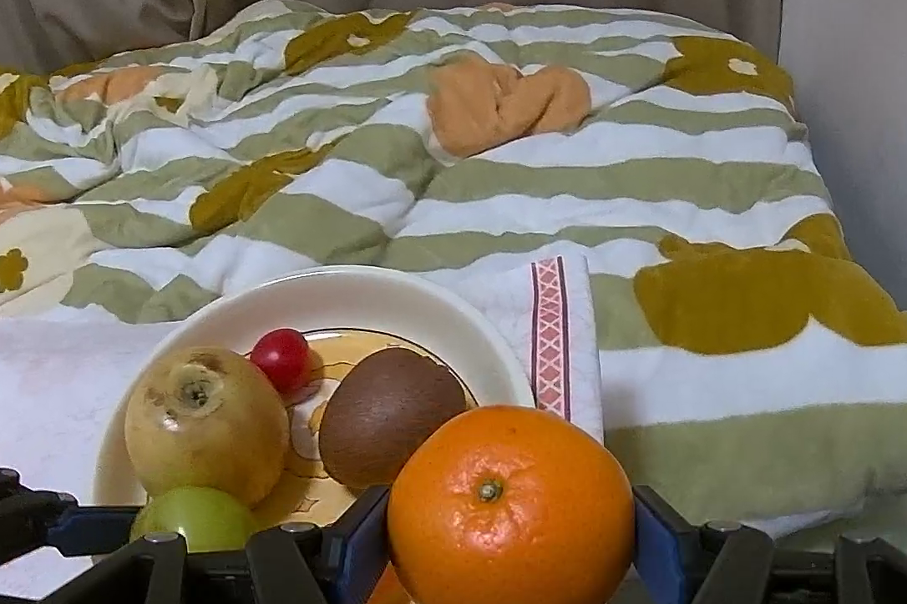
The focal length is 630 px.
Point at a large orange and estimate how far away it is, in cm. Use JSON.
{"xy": [508, 515], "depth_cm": 11.2}
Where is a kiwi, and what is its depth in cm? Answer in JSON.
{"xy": [397, 395], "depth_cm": 23.7}
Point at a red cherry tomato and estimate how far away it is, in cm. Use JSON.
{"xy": [281, 354], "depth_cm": 27.6}
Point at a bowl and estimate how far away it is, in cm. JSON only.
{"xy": [351, 313], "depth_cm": 30.3}
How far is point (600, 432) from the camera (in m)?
0.266
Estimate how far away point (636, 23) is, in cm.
98.0
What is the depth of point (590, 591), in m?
0.112
